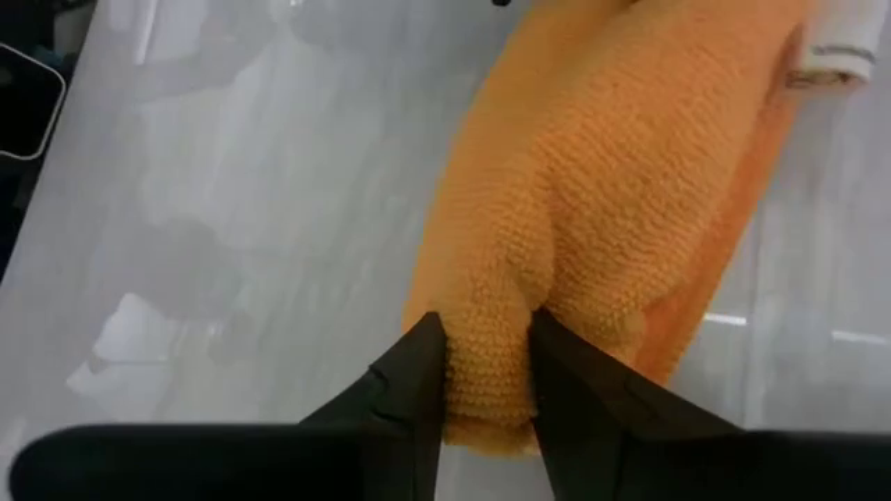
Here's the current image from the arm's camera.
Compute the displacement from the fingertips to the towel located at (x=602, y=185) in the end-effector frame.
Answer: right by 0.022 metres; up by 0.035 metres; back by 0.002 metres
